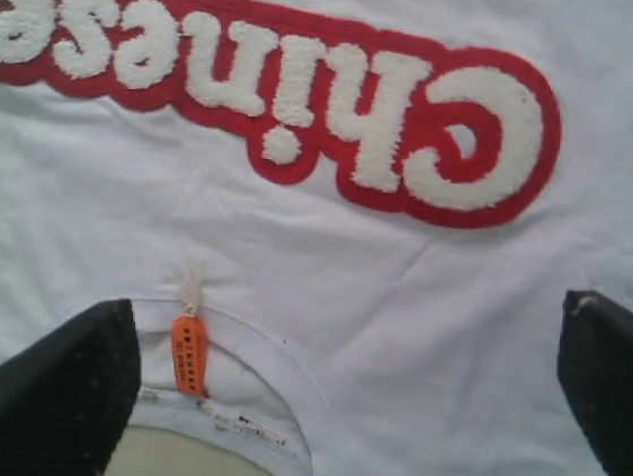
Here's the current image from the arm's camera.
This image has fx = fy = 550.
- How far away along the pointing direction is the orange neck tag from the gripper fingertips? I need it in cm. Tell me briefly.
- 14.6 centimeters or so.
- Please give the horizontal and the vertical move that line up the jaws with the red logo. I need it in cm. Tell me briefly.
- Move the gripper 2.8 centimeters left and 2.3 centimeters up.
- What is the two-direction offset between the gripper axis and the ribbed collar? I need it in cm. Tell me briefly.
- Needs 3.9 centimeters left and 12.1 centimeters down to point at the ribbed collar.
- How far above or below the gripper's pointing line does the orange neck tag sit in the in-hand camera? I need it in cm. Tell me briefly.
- Target offset 11.6 centimeters down.
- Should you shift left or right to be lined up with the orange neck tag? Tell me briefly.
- Should be left.
